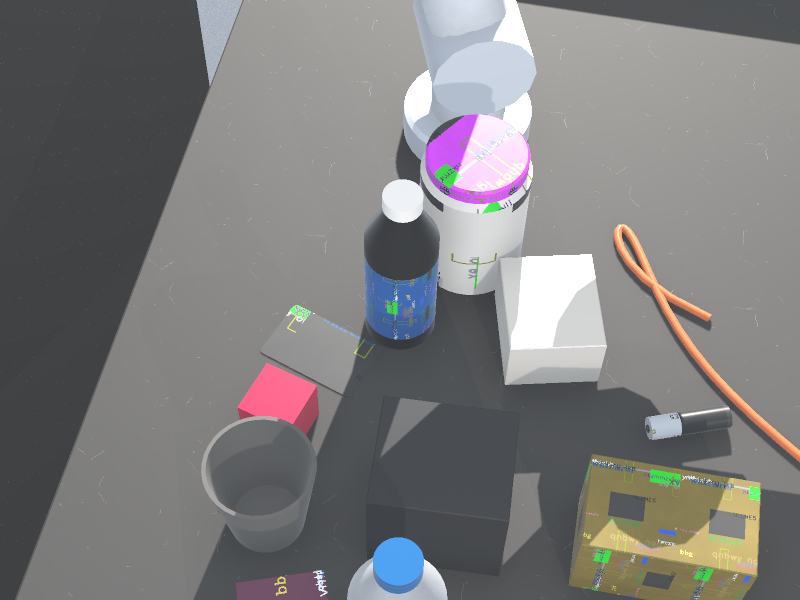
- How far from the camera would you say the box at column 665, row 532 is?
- About 918 millimetres
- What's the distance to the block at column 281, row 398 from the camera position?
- About 1008 millimetres
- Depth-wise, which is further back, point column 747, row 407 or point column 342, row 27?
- Point column 342, row 27
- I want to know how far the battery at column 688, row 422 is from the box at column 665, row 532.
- About 137 millimetres
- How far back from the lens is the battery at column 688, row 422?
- About 1031 millimetres
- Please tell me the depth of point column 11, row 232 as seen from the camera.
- About 1367 millimetres
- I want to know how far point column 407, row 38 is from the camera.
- About 1282 millimetres
